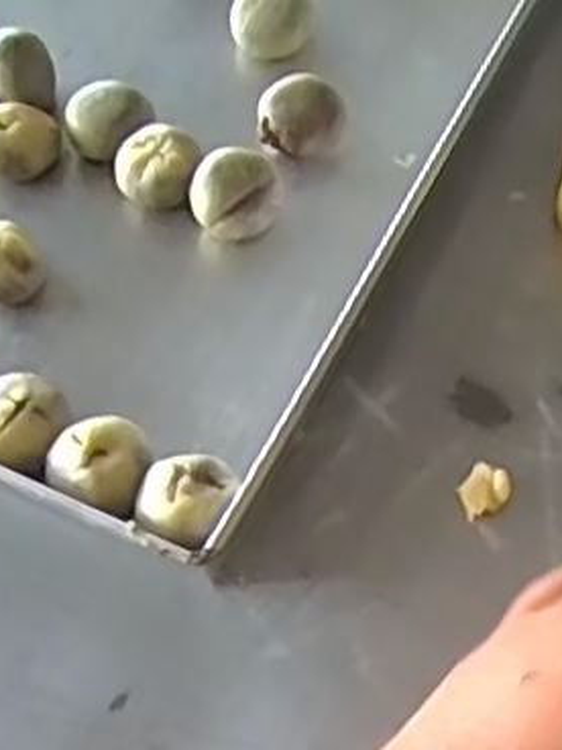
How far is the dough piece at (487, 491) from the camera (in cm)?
44.4
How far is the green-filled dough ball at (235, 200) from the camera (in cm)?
52.3
